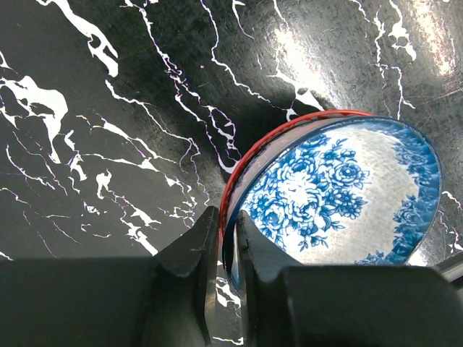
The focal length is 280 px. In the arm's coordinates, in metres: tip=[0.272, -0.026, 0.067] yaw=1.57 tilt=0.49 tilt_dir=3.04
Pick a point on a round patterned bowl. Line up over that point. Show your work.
Round patterned bowl: pixel (341, 189)
Going straight down, the gripper lands at: (225, 173)
Gap right in the image ≈ 0.068 m
Gap up in the image ≈ 0.004 m
Image right, in the arm's axes = (cos(yaw), sin(yaw)) = (cos(1.57), sin(1.57)) = (0.001, 1.000)
Image up, in the arm's axes = (-sin(yaw), cos(yaw)) = (-1.000, 0.001)
Move = gap right * image right + gap up * image up = 0.068 * (0.001, 1.000) + 0.004 * (-1.000, 0.001) = (-0.004, 0.068) m
New position = tip + move = (0.272, -0.026) + (-0.004, 0.068) = (0.268, 0.042) m
Length of the move = sqrt((-0.004)^2 + 0.068^2) = 0.068 m
Lined up before the move (within 0.02 m)? 0.068 >= 0.02, so no
